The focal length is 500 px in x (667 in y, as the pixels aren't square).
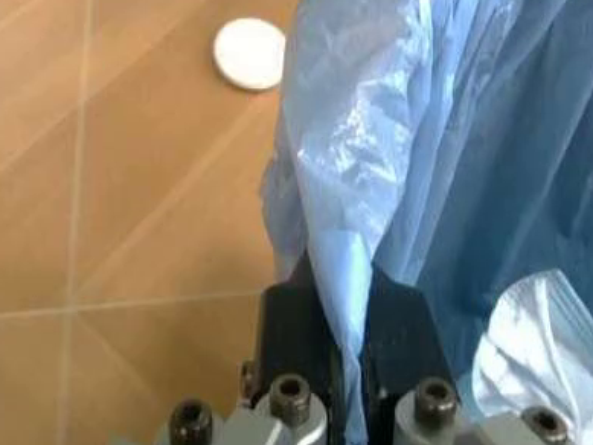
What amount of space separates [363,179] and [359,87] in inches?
0.60

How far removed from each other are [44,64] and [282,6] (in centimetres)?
31.3

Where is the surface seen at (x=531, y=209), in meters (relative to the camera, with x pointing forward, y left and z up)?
(0.208, -0.098, 0.004)

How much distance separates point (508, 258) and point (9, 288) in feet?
1.440

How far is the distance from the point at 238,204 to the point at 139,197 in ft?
0.346

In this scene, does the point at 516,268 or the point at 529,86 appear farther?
the point at 516,268

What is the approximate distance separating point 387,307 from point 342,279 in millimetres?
21

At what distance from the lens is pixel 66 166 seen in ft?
1.756

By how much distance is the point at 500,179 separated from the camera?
0.666 feet

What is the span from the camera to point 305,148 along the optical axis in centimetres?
10.2

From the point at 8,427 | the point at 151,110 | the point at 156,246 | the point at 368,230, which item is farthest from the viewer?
the point at 151,110

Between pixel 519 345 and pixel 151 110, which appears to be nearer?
pixel 519 345

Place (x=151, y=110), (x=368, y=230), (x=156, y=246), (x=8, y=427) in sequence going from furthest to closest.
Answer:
(x=151, y=110), (x=156, y=246), (x=8, y=427), (x=368, y=230)

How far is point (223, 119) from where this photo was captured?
59.8 centimetres

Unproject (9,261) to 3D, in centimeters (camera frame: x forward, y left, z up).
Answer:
(47.4, 27.7, -2.9)

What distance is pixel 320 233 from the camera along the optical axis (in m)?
0.096

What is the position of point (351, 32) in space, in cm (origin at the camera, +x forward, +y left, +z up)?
(11.3, -1.2, 3.1)

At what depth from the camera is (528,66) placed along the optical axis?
176mm

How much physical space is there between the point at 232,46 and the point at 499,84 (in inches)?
20.01

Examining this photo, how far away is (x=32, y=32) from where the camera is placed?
61.9 cm

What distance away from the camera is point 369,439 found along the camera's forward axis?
9.6cm

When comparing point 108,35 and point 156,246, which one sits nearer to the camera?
point 156,246

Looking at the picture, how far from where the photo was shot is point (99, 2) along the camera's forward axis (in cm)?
66.2
